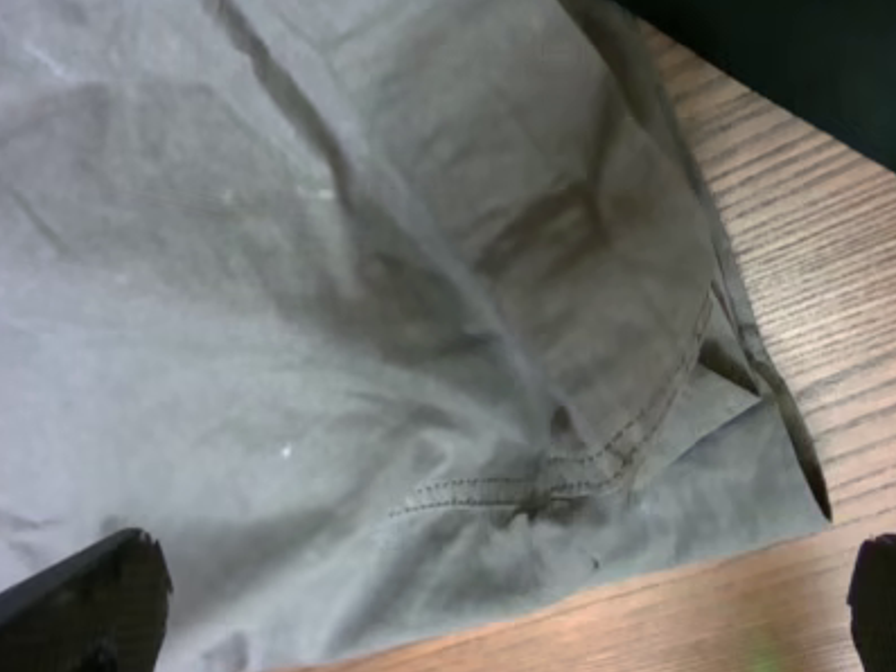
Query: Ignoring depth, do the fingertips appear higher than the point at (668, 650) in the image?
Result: Yes.
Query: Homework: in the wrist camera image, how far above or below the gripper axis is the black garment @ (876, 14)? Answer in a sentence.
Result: Offset is 6.2 cm up.
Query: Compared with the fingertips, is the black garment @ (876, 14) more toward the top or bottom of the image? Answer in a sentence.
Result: The black garment @ (876, 14) is nearer the top of the image than the fingertips.
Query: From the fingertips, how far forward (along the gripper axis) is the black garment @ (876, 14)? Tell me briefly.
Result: About 10.8 cm.
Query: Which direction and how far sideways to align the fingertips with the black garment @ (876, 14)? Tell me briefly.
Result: Close to 8.4 cm to the right.
